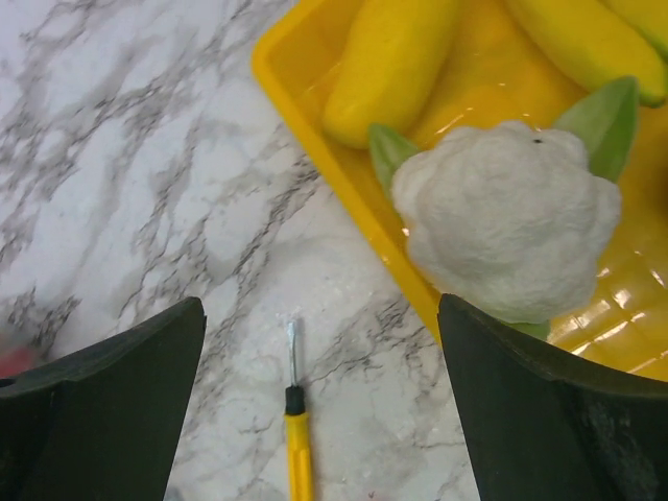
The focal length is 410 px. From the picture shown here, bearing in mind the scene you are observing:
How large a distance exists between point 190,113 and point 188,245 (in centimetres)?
11.0

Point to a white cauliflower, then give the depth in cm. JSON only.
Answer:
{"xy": [505, 225], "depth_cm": 19.4}

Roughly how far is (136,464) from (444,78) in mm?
275

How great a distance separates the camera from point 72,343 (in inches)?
14.75

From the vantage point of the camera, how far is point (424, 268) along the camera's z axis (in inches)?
8.75

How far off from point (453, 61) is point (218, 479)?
14.37 inches

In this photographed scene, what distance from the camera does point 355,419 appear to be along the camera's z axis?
300 millimetres

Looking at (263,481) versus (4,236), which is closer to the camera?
(263,481)

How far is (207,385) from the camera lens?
1.097 feet

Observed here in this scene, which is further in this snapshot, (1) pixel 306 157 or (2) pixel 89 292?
(2) pixel 89 292

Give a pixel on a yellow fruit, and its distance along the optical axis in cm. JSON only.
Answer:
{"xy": [392, 63], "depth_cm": 24.1}

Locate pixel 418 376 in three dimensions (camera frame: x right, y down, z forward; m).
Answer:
(0.057, 0.087, 0.287)

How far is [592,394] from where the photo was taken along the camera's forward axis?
0.061 m

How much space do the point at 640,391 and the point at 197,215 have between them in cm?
32.2

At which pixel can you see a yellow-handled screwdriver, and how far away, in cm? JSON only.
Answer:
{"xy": [299, 449], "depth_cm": 29.6}

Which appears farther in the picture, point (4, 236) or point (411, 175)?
point (4, 236)

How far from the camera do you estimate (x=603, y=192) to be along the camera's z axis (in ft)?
0.646

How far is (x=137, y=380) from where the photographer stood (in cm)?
9.9

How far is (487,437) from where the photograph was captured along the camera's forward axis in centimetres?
10.1

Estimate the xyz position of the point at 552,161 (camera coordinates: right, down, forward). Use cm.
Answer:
(10.2, -4.3, 19.3)
